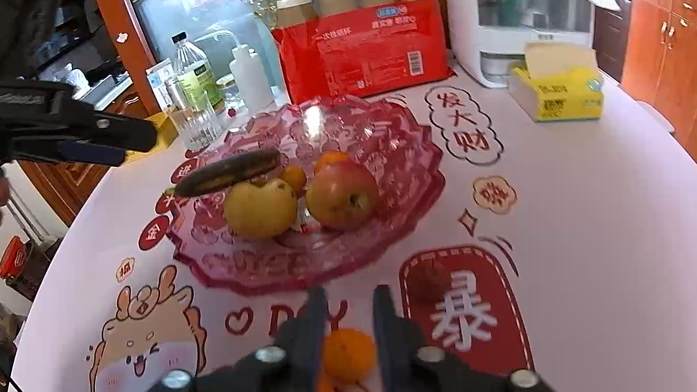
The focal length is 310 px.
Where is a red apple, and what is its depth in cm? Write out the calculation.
Location: (342, 196)
Edges: (318, 220), (367, 170)
Size in the image = sqrt((367 - 318)**2 + (220 - 170)**2) = 70 px
Actual size ~ 6.4 cm
Distance = focal length * actual size / size in the image = 310 * 6.4 / 70 = 28.3 cm
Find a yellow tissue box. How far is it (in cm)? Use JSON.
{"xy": [572, 94], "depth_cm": 34.2}
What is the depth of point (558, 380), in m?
0.173
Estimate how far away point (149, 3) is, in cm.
49.5
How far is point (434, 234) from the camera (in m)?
0.295
